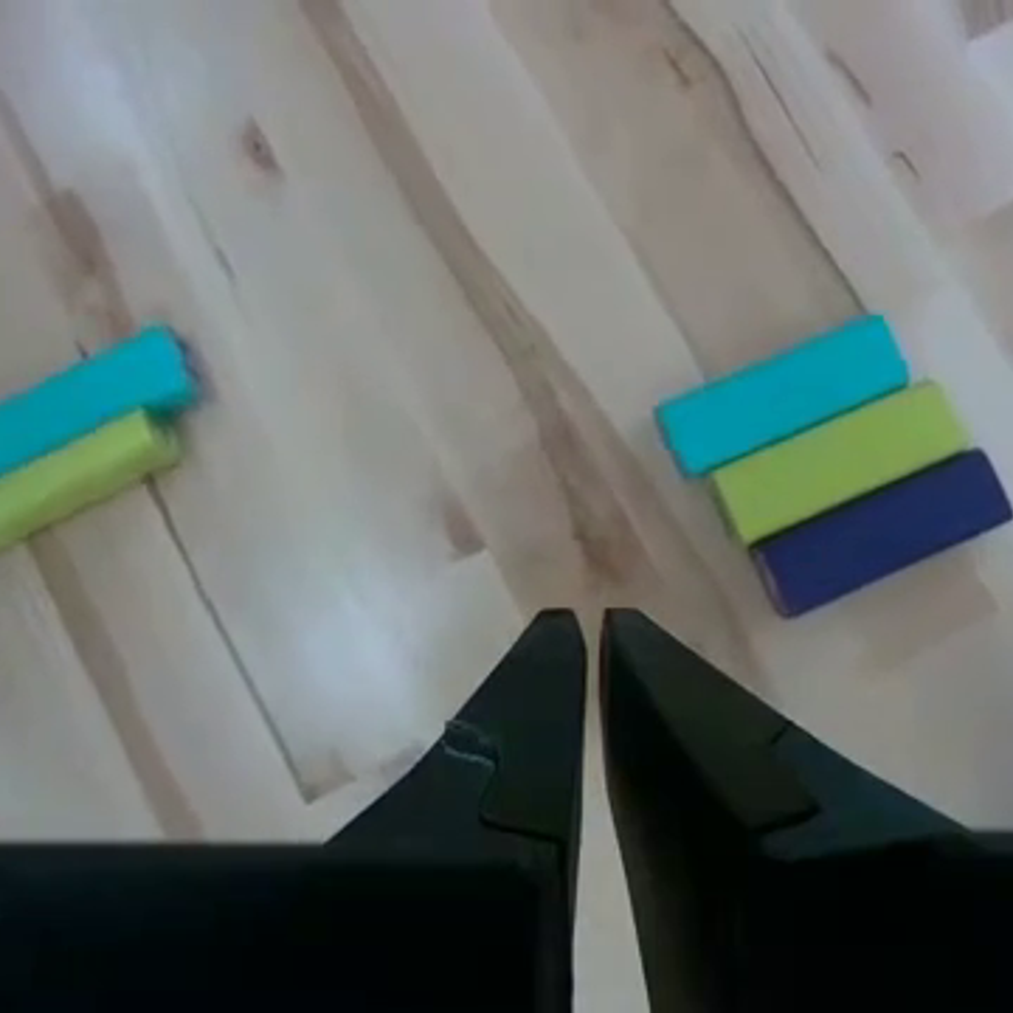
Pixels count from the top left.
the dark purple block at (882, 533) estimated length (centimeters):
8
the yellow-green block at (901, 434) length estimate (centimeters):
8
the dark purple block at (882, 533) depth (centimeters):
28
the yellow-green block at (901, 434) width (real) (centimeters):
2
